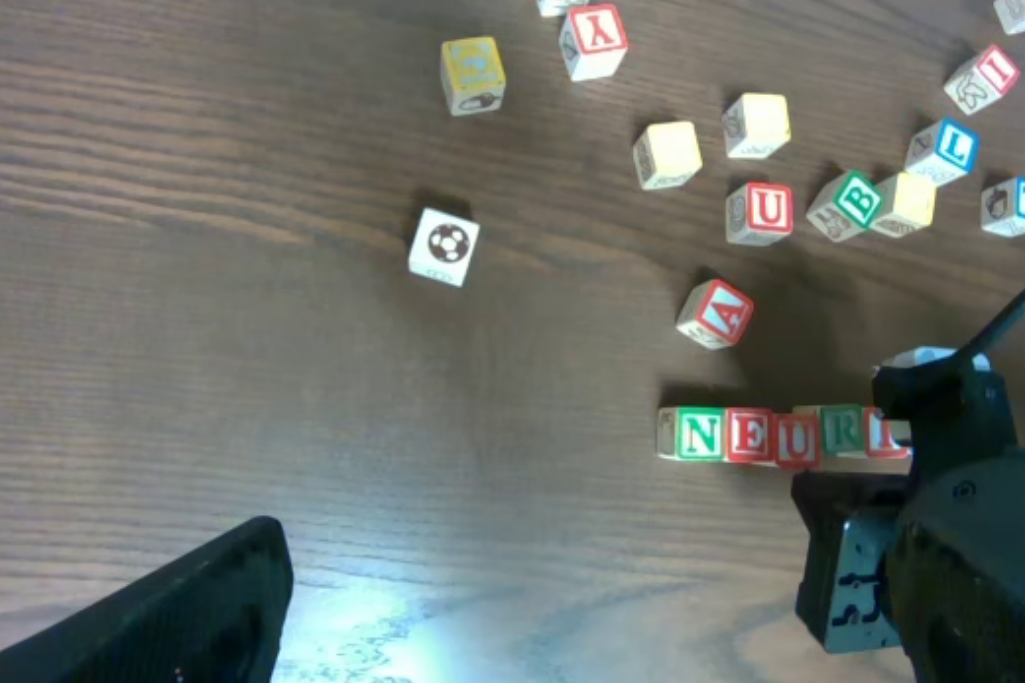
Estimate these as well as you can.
Q: Which half of the photo would a careless crop have to discard to lose the red-faced cube near (762, 201), right or left?
A: right
Q: An instruction says 'move ___ from the yellow-faced cube near (665, 150) to reach the yellow cube near (905, 213)' in the camera's view. Which word would make it wrong, left or right?
A: left
Q: To blur out the yellow cube near (905, 213) for privacy, which half of the image can stay sharp, right or left?
A: left
